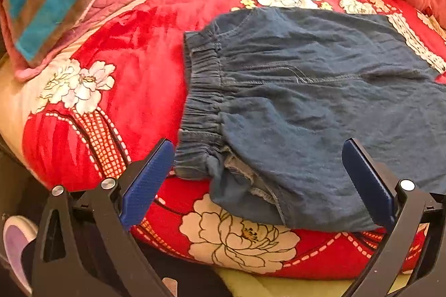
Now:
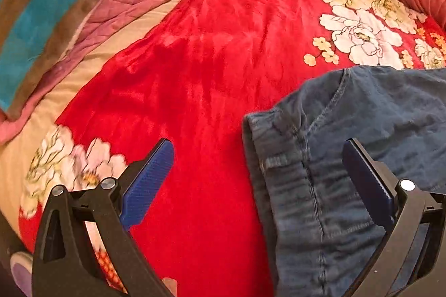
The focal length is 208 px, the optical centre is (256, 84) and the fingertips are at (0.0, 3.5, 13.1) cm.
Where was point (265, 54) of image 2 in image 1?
[205, 9]
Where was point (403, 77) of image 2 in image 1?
[309, 12]
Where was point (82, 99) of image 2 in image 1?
[89, 43]
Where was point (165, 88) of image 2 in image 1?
[143, 32]
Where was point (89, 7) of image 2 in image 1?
out of view
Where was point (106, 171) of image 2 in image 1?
[100, 73]
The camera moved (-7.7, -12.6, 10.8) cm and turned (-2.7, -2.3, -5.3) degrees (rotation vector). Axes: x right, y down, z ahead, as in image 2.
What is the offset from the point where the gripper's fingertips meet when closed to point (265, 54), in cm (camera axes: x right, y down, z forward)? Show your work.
In image 1: (205, 9)
Lens distortion: too large to triangulate
Estimated depth: about 24.7 cm
Right of the camera = (x - centre x) * depth / focal length = (265 - 256) * 24.7 / 208 = 1.1 cm
Down from the camera = (y - centre y) * depth / focal length = (54 - 84) * 24.7 / 208 = -3.6 cm
Offset = (right, down, depth) - fingertips = (1.1, -3.6, 24.7) - (0.0, 3.5, 13.1) = (1.1, -7.1, 11.6) cm
Between the fingers? no
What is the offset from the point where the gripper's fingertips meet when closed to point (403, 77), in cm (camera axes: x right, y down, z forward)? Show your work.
In image 1: (309, 12)
Lens distortion: too large to triangulate
Estimated depth: about 23.2 cm
Right of the camera: about 20.0 cm
Down from the camera: about -0.9 cm
Offset = (right, down, depth) - fingertips = (20.0, -0.9, 23.2) - (0.0, 3.5, 13.1) = (20.0, -4.4, 10.1) cm
Between the fingers? no
